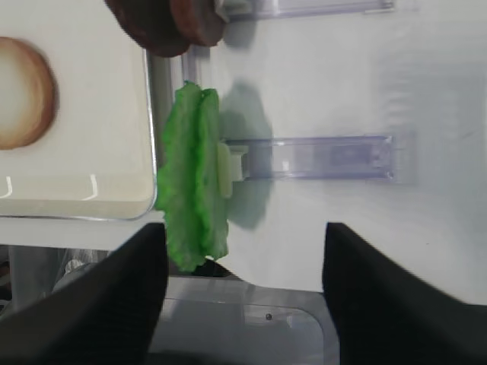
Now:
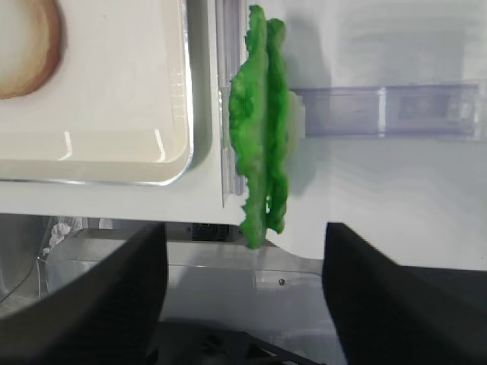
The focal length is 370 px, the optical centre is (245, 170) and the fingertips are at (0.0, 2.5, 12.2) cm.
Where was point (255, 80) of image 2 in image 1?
[169, 139]
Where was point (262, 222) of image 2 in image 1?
[190, 247]
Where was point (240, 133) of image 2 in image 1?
[158, 179]
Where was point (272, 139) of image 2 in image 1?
[191, 183]
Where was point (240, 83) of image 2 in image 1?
[160, 141]
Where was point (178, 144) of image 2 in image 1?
[148, 186]
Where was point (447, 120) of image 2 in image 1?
[371, 166]
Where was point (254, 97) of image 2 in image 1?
[168, 152]
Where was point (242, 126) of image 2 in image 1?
[158, 173]
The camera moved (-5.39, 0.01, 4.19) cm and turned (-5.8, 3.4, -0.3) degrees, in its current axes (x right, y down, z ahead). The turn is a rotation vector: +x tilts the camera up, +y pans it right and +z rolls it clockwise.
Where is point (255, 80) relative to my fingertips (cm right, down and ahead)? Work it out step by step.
In image 1: (169, 139)
Lens distortion: small
With the camera's turn undone = (169, 139) rotated by (5.8, -3.4, 0.3) degrees = (145, 100)
Parallax in x = 145 − 255 = -110 px
Pixels from centre = 145 − 245 = -100 px
Depth = (focal length × move right − pixels from centre × move ahead) ÷ parallax = (370 × (-5.39) − (-100) × 4.19) ÷ (-110) = (-1994.3 − (-419)) ÷ (-110) = -1575.3 ÷ (-110) = 14.3 cm
Right of the camera = (x − centre x) × depth ÷ focal length = (255 − 245) × 14.3 ÷ 370 = 0.4 cm
Down from the camera = (y − centre y) × depth ÷ focal length = (80 − 170) × 14.3 ÷ 370 = -3.5 cm
From the fingertips = (right, down, depth) − fingertips = (0.4, -3.5, 14.3) − (0.0, 2.5, 12.2) = (0.4, -6.0, 2.1) cm
Between the fingers? no
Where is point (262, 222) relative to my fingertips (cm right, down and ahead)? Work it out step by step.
In image 1: (190, 247)
Lens distortion: small
With the camera's turn undone = (190, 247) rotated by (5.8, -3.4, 0.3) degrees = (168, 209)
Parallax in x = 168 − 262 = -94 px
Pixels from centre = 168 − 245 = -77 px
Depth = (focal length × move right − pixels from centre × move ahead) ÷ parallax = (370 × (-5.39) − (-77) × 4.19) ÷ (-94) = (-1994.3 − (-322.63)) ÷ (-94) = -1671.67 ÷ (-94) = 17.8 cm
Right of the camera = (x − centre x) × depth ÷ focal length = (262 − 245) × 17.8 ÷ 370 = 0.8 cm
Down from the camera = (y − centre y) × depth ÷ focal length = (222 − 170) × 17.8 ÷ 370 = 2.5 cm
From the fingertips = (right, down, depth) − fingertips = (0.8, 2.5, 17.8) − (0.0, 2.5, 12.2) = (0.8, 0.0, 5.6) cm
Between the fingers? no
